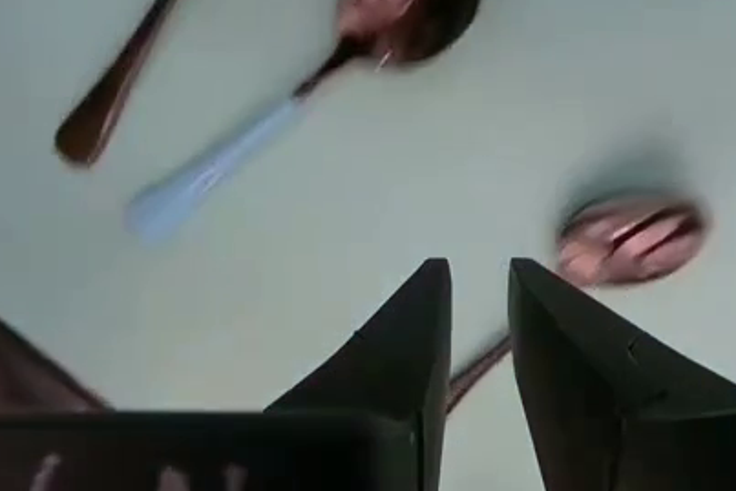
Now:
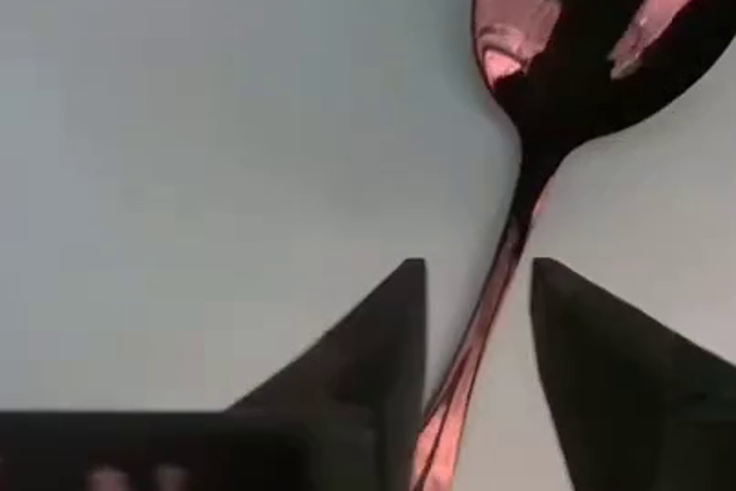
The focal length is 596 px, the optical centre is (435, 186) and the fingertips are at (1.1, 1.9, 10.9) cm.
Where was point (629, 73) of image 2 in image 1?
[649, 275]
